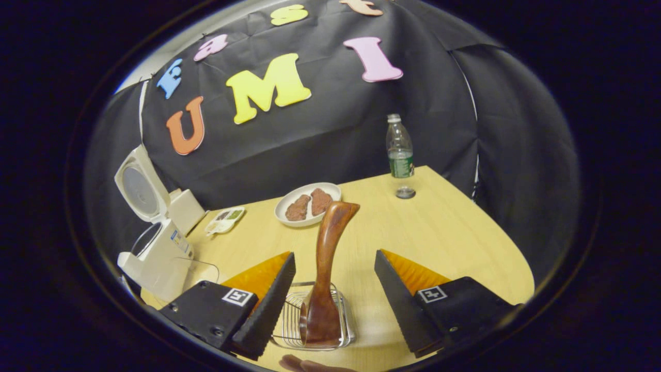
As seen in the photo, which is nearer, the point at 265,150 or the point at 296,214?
the point at 296,214

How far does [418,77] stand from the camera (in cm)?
44.8

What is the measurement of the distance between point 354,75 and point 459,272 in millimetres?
696

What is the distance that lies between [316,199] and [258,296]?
1.345 feet

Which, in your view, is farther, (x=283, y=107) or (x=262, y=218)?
(x=283, y=107)

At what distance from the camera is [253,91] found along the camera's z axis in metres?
0.514

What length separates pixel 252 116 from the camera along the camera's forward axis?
1.844 feet

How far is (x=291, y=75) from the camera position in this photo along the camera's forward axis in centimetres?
48.9

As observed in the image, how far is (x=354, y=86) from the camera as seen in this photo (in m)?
0.493

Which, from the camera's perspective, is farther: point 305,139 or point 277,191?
point 277,191

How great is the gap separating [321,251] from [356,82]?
61.6cm

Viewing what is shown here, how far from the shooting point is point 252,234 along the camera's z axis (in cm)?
40.9

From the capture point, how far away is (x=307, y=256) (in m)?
0.301

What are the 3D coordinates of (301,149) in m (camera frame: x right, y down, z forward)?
(-0.113, -0.173, 0.618)

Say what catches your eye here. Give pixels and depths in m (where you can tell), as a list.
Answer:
- pale wooden worktop (444, 232): 0.250 m
- small wire chopstick holder (292, 325)
- dark brown carved wooden spoon (325, 268): 0.131 m
- clear plastic bottle (399, 152)

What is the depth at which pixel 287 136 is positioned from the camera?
23.52 inches

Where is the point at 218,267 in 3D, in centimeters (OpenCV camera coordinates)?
(-27.6, 21.8, 29.4)

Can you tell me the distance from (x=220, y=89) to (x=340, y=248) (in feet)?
2.747
